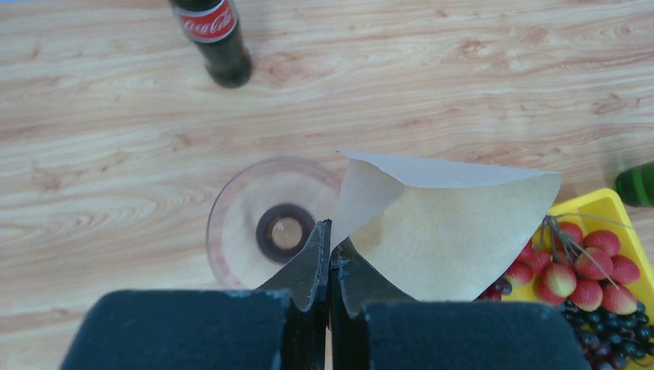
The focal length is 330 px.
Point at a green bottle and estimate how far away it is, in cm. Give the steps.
Position in the image: (636, 183)
Endpoints: (633, 166), (633, 206)
Span in pixels = 206 - 166 = 40 px
Real span: about 5.9 cm
Depth = focal length * real span / span in pixels = 330 * 5.9 / 40 = 48.7 cm
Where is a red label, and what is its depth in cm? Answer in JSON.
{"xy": [216, 38], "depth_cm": 35.9}
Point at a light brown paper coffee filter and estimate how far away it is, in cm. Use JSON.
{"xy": [455, 231], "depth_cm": 17.0}
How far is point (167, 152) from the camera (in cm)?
46.3
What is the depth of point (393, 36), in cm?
51.6
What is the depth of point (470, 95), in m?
0.512
